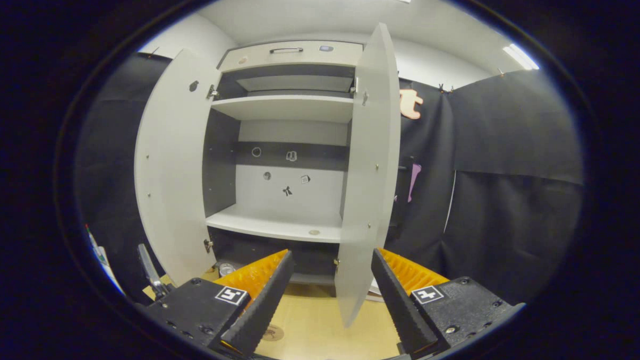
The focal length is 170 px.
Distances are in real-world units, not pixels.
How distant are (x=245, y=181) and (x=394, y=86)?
696 mm

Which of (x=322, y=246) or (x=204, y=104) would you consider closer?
(x=204, y=104)

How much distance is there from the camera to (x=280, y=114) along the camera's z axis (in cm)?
58.4

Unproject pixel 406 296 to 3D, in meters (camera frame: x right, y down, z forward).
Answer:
(0.047, 0.073, 0.063)

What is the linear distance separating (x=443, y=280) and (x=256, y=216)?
24.68 inches

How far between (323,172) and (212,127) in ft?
1.55

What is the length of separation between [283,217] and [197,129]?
0.47 meters

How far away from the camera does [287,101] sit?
0.45m

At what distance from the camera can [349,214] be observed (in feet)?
1.32

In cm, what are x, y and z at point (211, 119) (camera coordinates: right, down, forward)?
(-36.9, -23.3, 45.2)

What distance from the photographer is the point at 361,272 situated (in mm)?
249

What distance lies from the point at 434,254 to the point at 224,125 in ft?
5.12

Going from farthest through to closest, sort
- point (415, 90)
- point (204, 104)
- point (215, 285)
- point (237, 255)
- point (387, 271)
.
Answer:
point (415, 90) > point (237, 255) > point (204, 104) > point (387, 271) > point (215, 285)

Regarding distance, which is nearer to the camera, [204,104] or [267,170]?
[204,104]

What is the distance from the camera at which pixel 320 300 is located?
19.01 inches

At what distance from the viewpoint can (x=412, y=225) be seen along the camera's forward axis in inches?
38.87

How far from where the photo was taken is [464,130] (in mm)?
766

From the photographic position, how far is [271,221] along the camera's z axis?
579mm

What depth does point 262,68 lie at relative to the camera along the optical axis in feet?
1.46

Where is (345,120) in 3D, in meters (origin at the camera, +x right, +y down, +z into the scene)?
(0.097, -0.262, 0.620)

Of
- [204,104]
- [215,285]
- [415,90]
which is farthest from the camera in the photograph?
[415,90]

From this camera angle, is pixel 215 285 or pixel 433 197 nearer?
pixel 215 285

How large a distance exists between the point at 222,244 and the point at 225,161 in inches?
15.02
